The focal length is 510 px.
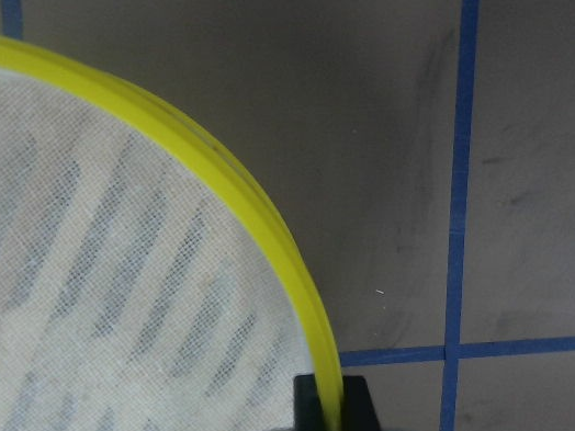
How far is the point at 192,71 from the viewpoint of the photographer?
0.27 m

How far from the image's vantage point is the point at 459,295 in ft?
1.02

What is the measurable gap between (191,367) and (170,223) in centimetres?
4.9

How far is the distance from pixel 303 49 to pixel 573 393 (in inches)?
11.08

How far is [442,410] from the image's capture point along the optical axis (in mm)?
323

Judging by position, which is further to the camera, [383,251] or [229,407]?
[383,251]

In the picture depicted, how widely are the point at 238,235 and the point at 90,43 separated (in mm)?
168

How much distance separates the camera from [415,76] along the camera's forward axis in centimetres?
28.2

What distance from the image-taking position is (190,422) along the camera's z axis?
0.17 meters

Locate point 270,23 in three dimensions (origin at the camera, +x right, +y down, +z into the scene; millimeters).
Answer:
(-9, -102, 269)

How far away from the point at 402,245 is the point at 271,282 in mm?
165

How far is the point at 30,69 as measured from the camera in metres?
0.10

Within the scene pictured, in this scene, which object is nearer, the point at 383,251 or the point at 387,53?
the point at 387,53

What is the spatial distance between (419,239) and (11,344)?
218mm

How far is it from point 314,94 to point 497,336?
0.19m

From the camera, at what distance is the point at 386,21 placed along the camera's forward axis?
275 mm

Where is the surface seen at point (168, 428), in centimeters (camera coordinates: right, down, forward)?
(-3.9, 7.0, 16.8)

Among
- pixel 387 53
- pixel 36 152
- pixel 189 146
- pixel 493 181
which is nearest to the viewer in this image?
pixel 189 146

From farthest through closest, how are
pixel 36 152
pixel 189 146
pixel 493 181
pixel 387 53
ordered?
pixel 493 181 > pixel 387 53 > pixel 36 152 > pixel 189 146

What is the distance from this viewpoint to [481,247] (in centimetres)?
30.6

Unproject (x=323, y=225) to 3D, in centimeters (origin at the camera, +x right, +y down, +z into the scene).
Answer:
(2.1, 0.6, 29.2)

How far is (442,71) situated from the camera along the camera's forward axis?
284mm

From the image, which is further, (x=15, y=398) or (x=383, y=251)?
(x=383, y=251)
